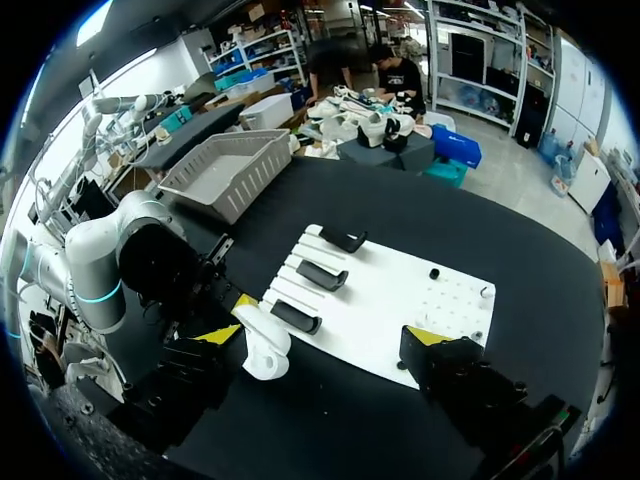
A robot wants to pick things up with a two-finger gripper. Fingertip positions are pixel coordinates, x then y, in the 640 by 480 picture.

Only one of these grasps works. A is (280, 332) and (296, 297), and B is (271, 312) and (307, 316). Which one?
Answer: A

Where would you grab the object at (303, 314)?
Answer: [[292, 335], [308, 306]]

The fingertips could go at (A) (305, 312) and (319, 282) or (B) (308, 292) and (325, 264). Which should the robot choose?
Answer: B

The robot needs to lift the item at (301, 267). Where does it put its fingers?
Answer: [[316, 295], [331, 267]]

